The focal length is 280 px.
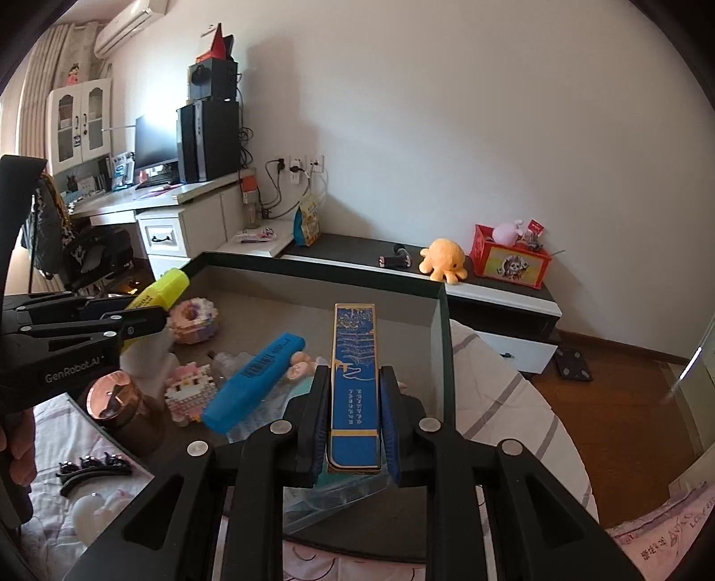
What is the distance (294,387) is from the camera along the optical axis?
173 millimetres

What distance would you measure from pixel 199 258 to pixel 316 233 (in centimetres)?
100.9

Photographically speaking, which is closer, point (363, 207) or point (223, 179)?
point (223, 179)

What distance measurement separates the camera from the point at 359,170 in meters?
1.127

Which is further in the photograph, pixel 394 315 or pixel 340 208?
pixel 340 208

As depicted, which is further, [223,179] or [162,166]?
[162,166]

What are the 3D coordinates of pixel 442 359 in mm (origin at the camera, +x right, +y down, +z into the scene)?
(67, 40, 196)

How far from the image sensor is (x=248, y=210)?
1.215 metres

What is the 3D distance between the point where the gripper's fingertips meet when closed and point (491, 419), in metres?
0.143

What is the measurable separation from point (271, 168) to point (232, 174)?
0.204 metres

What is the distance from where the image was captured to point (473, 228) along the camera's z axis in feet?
3.769

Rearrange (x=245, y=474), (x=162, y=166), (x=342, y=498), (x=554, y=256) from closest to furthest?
(x=245, y=474), (x=342, y=498), (x=554, y=256), (x=162, y=166)

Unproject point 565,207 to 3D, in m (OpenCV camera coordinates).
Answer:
(1.013, -0.467, 0.953)

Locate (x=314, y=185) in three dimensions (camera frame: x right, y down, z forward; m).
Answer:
(-0.181, -0.571, 1.207)

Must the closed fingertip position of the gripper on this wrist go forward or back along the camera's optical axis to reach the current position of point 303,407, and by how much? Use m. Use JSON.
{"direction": "back", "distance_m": 0.040}

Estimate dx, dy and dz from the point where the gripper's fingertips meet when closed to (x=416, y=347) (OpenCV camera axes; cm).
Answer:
(6.1, 0.4, 13.2)

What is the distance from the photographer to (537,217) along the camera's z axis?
102.9cm

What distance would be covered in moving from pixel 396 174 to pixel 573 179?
2.842 ft

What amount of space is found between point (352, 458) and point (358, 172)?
1237 millimetres

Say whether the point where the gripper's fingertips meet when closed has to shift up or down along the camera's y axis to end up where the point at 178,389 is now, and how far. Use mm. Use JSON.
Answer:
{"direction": "down", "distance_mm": 27}

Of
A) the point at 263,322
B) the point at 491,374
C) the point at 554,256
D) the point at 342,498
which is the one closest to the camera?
the point at 342,498

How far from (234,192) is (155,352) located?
1155 mm

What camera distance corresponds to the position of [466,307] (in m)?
1.000

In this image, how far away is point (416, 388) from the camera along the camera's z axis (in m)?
0.219

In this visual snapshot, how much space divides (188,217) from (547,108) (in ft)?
5.178

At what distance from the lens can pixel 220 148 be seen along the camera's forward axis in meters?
0.971

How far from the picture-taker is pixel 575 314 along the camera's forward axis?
121.7 centimetres
